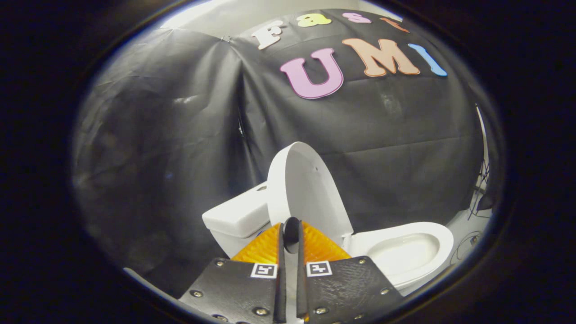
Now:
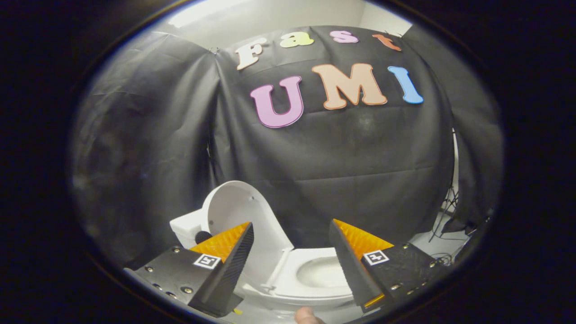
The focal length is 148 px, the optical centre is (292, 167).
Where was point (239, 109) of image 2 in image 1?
[269, 85]
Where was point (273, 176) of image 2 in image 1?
[320, 151]
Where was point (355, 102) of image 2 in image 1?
[393, 71]
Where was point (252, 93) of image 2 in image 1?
[282, 68]
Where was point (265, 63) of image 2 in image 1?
[289, 40]
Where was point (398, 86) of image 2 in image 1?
[423, 60]
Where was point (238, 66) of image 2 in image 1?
[259, 47]
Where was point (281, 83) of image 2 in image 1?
[312, 55]
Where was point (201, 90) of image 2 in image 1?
[224, 69]
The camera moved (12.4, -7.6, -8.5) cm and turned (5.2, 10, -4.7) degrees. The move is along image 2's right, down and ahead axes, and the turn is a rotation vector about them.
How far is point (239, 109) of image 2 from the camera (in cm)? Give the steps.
In image 1: (269, 85)
Lens distortion: too large to triangulate
Depth ≈ 83.7 cm
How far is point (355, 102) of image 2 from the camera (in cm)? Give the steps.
In image 1: (393, 71)
Lens distortion: too large to triangulate
Depth ≈ 65.3 cm
